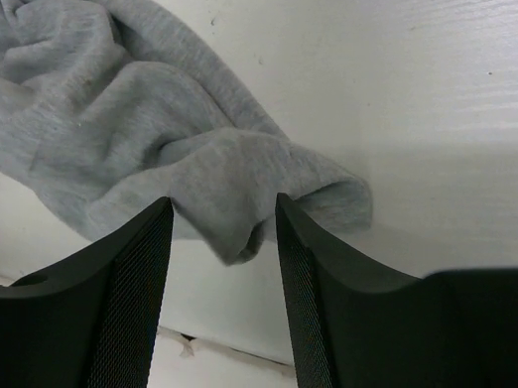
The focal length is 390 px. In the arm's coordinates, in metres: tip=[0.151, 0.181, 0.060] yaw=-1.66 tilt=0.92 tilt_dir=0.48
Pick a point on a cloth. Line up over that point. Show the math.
Cloth: pixel (57, 75)
Where the gripper would land: (251, 193)
Offset right in the picture ≈ -0.102 m
Offset up in the picture ≈ 0.053 m
Picture right, in the arm's axes = (cos(yaw), sin(yaw)) = (cos(-1.66), sin(-1.66)) = (-0.089, -0.996)
Picture up, in the arm's axes = (-sin(yaw), cos(yaw)) = (0.996, -0.089)
Move = offset right * picture right + offset up * picture up = -0.102 * (-0.089, -0.996) + 0.053 * (0.996, -0.089) = (0.062, 0.097) m
Target = tip + move = (0.151, 0.181) + (0.062, 0.097) = (0.213, 0.278) m
Distance to move = sqrt(0.062^2 + 0.097^2) = 0.115 m
Already lined up (within 0.02 m)? 0.115 >= 0.02, so no
